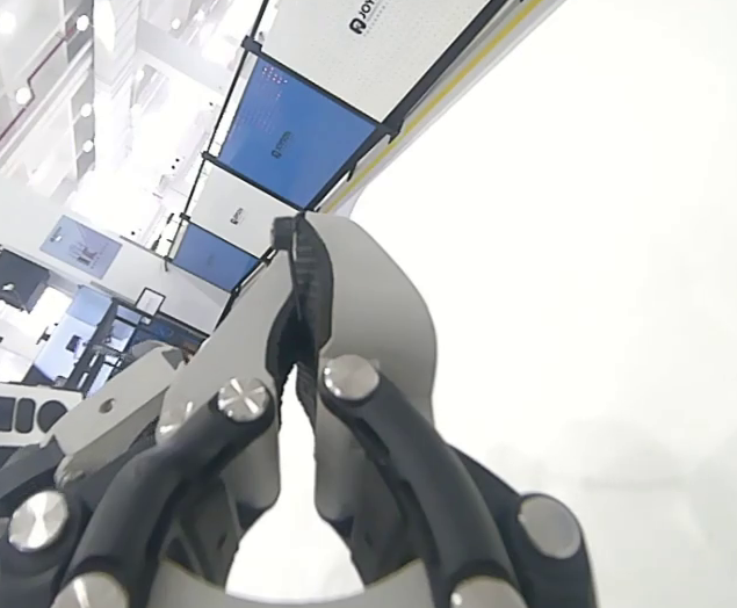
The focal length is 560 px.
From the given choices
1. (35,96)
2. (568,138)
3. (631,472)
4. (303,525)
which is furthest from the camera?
(35,96)

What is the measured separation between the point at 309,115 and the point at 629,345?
3.213 m

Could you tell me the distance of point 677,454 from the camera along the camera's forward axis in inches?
7.32

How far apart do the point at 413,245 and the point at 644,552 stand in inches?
12.37

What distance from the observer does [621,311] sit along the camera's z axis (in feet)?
0.760

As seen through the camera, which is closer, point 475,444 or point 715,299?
point 715,299

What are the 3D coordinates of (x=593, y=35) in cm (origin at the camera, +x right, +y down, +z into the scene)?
(14.7, -17.9, 34.8)

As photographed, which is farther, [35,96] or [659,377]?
[35,96]

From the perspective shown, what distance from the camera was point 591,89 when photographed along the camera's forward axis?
0.323 m

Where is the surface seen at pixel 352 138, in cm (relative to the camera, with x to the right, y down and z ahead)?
(-9.0, -107.7, 326.3)

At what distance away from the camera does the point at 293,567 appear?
38.4 centimetres

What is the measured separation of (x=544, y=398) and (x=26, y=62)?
6978 mm

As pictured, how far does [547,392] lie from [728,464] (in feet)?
0.267

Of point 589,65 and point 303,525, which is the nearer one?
point 589,65

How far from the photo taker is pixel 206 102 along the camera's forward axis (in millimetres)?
5918

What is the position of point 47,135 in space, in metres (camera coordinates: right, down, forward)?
(-3.774, -2.032, 5.622)

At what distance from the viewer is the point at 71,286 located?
4810 millimetres

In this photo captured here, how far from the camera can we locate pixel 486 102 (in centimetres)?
46.3

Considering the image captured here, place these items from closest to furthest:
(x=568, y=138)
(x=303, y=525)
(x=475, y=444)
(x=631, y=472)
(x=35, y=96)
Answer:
(x=631, y=472) → (x=475, y=444) → (x=568, y=138) → (x=303, y=525) → (x=35, y=96)

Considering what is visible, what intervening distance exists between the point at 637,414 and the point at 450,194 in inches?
10.78

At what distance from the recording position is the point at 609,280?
0.245 meters

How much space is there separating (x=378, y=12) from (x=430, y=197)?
242.2 centimetres

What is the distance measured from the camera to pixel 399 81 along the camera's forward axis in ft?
9.320
